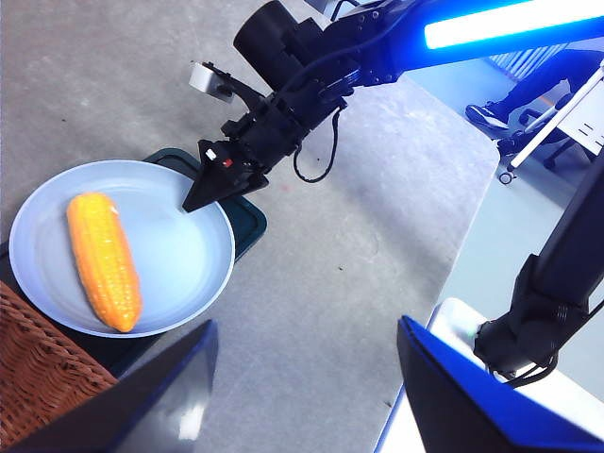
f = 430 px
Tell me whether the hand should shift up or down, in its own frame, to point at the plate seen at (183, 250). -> Move the gripper down.
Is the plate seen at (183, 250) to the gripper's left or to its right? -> Easy: left.
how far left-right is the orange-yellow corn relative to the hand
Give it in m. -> Roughly 0.194 m left.
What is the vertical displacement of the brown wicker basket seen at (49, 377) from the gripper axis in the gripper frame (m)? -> 0.149 m down relative to the gripper axis.
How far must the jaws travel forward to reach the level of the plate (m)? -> 0.328 m.
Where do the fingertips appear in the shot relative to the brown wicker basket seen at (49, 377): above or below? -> In the shot, the fingertips are above the brown wicker basket seen at (49, 377).
